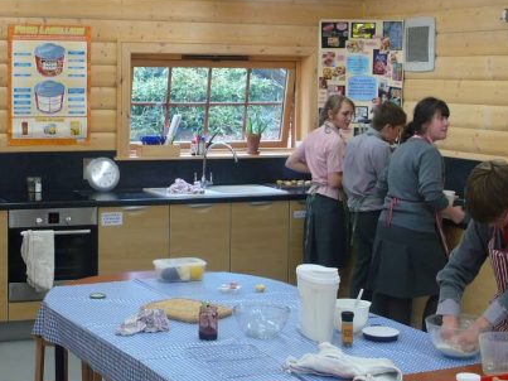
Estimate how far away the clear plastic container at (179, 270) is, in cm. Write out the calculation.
Edges: (153, 268), (206, 266)
Real size ≈ 26.8 cm
Size in the image = √((206 − 153)² + (268 − 266)²) = 53 px
Focal length ≈ 950 px
Distance = focal length × real size / size in the image = 950 × 26.8 / 53 = 480.4 cm
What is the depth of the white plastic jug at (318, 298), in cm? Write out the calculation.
Edges: (317, 264), (317, 343)
Real size ≈ 31.3 cm
Size in the image = 343 − 264 = 79 px
Distance = focal length × real size / size in the image = 950 × 31.3 / 79 = 376.4 cm
